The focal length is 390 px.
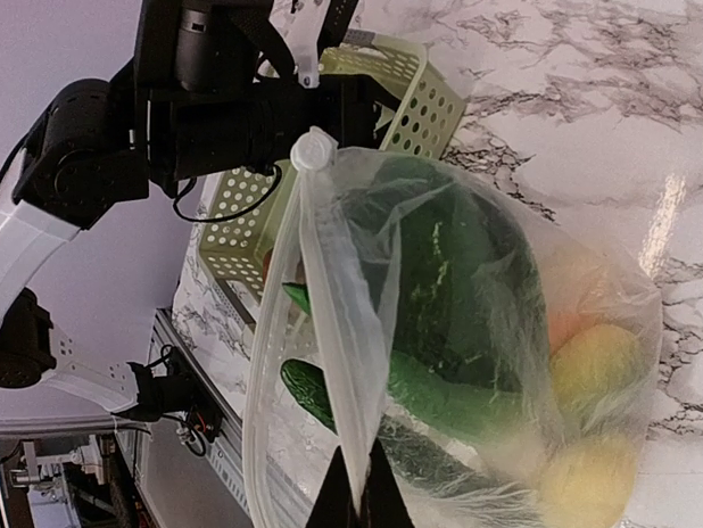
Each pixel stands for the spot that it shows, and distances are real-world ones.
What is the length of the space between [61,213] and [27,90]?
1.528ft

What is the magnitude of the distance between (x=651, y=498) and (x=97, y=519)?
12.126ft

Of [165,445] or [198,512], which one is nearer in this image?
[198,512]

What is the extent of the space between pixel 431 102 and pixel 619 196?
157 mm

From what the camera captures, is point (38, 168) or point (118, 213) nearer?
point (38, 168)

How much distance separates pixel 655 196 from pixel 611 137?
2.16 inches

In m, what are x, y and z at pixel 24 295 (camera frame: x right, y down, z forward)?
(-0.333, 0.033, 0.302)

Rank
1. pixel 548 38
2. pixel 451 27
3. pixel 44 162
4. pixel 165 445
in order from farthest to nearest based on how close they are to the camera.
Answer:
pixel 165 445
pixel 451 27
pixel 548 38
pixel 44 162

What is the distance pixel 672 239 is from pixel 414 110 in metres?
0.207

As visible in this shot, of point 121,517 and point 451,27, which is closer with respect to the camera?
point 451,27

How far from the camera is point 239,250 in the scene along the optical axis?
48.1cm

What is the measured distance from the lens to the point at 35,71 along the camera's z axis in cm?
42.1

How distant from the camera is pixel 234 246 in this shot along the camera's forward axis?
47.8 centimetres

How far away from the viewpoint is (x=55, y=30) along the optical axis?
1.356 feet

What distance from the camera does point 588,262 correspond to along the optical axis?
24.3 cm

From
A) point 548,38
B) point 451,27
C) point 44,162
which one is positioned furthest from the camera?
point 451,27

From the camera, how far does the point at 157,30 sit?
0.155 meters

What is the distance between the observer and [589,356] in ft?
0.714

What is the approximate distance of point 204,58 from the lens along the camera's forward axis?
0.172 meters

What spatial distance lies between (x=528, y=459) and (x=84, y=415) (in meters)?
0.884

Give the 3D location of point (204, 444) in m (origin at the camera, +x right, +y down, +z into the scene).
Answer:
(-0.242, 0.298, 0.571)

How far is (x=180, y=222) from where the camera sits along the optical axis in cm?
71.3

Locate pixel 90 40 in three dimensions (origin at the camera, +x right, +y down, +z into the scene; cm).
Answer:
(-42.0, -36.0, 46.3)
